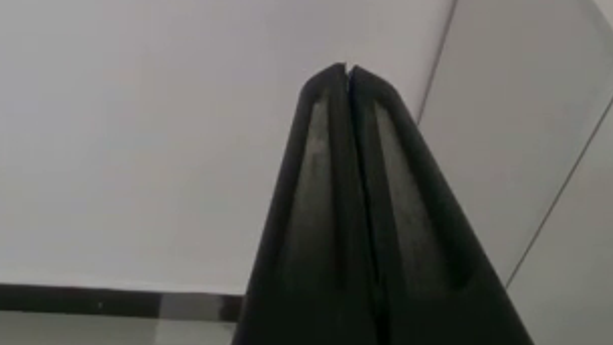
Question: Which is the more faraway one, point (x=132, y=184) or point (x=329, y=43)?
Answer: My answer is point (x=132, y=184).

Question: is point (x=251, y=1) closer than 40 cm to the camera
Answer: No.

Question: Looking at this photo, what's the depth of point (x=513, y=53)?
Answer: Somewhere near 52.4 cm.

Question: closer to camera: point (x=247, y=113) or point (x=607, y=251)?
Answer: The nearer one is point (x=607, y=251).

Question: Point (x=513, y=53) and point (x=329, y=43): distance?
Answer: I get 23.4 cm.

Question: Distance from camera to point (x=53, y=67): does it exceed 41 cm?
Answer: Yes.

